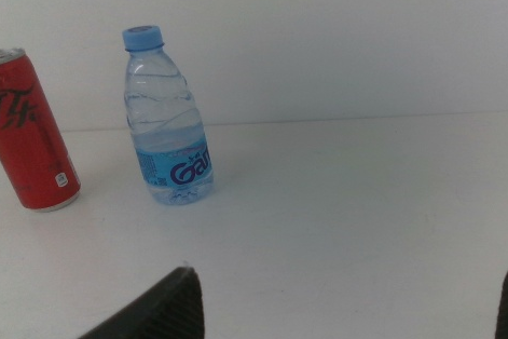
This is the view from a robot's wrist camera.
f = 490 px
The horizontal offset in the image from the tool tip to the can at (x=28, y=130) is 10.9 inches to the left.
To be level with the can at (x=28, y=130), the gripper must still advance 13.0 inches.
